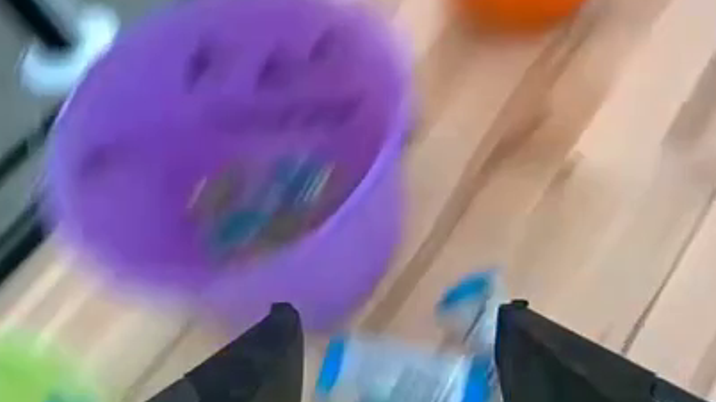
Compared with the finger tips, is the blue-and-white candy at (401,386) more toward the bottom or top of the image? bottom
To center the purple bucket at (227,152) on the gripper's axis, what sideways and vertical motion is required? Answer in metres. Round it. left 0.09m, then down 0.03m
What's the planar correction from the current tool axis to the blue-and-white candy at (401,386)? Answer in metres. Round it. right 0.02m, then down 0.14m
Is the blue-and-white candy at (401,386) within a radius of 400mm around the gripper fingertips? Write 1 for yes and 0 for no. 1
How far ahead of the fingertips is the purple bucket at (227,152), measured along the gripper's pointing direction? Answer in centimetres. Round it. approx. 29cm
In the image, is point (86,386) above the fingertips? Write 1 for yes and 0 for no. 0
